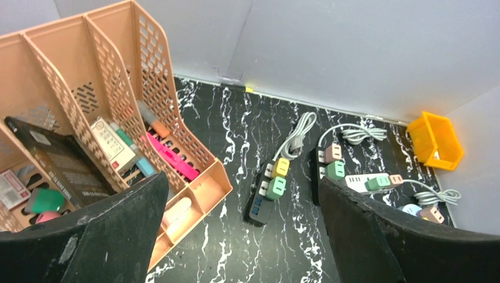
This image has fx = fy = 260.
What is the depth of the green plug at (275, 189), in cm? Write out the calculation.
Actual size ≈ 5.5 cm
Edges: (272, 200), (280, 177)
Size in the image = √((280 − 272)² + (200 − 177)²) = 24 px
Distance = focal length × actual size / size in the image = 260 × 5.5 / 24 = 59.6 cm
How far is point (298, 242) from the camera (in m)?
0.592
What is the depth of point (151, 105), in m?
0.583
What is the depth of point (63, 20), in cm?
35.6
